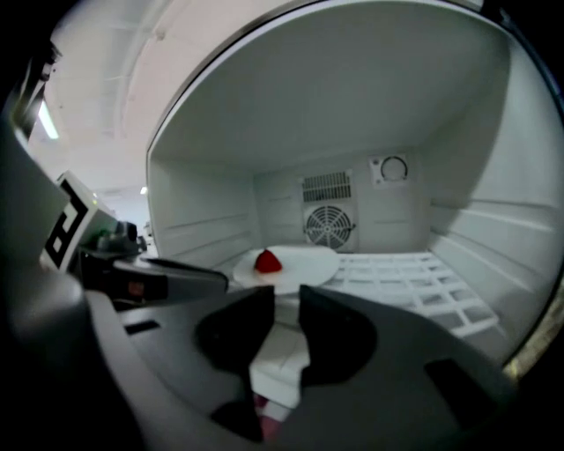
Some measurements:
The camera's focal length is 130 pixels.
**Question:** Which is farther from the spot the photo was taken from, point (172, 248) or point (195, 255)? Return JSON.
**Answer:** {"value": "point (195, 255)"}

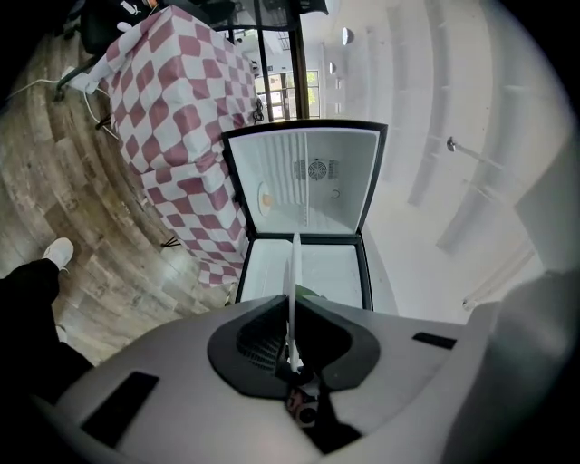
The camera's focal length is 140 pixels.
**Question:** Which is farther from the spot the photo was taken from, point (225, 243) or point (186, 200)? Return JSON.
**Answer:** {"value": "point (225, 243)"}

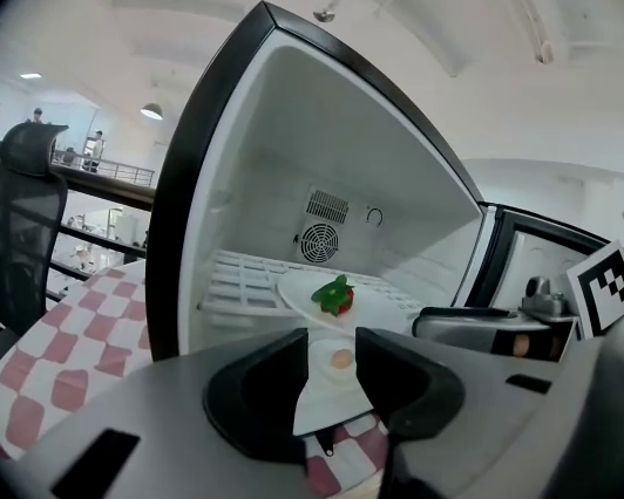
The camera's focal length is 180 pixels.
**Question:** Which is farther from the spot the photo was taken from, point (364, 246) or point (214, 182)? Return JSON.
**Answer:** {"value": "point (364, 246)"}

